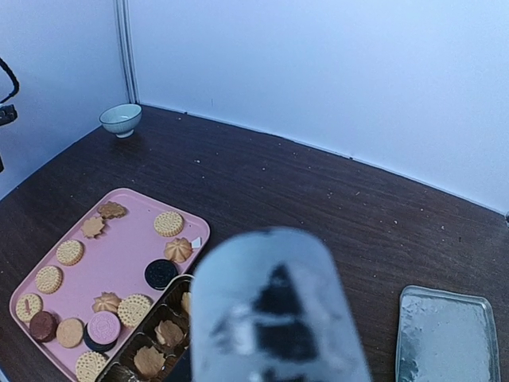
[INFO] lateral gap from the jaws to the tan cookie at (48, 278): left by 31.4 centimetres
[INFO] L/R of the pink tray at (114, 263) w.r.t. gripper: left
[INFO] the tan cookie at (48, 278) depth value: 30.2 centimetres
[INFO] TCP advance needed to reach the pink tray: 21.7 centimetres
